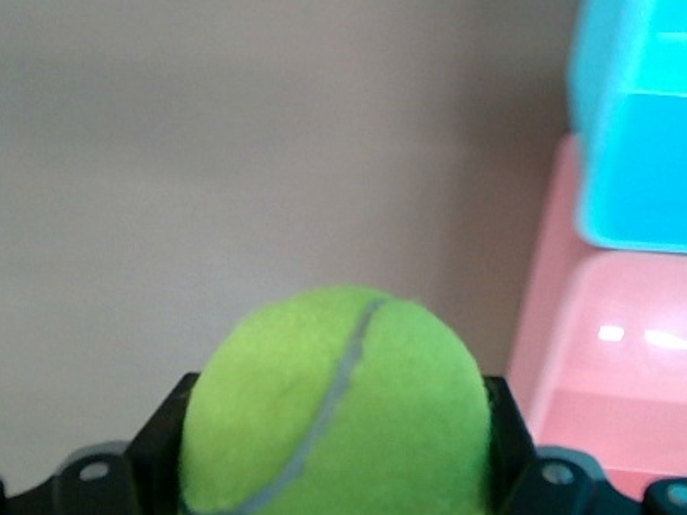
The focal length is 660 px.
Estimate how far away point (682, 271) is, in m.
0.376
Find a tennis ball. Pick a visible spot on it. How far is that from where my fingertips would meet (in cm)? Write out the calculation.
Where the fingertips would meet: at (349, 404), depth ≈ 16.4 cm
Tennis ball: at (333, 451), depth ≈ 10.8 cm
Ahead = object depth - fingertip depth = 10.8 - 16.4 = -5.6 cm
Right of the fingertips ≈ 0.1 cm
Down from the fingertips ≈ -1.3 cm
Distance = sqrt(ahead^2 + right^2 + down^2) = sqrt((-5.6)^2 + 0.1^2 + (-1.3)^2) = 5.7 cm
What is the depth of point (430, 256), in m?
0.386
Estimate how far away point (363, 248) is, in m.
0.386
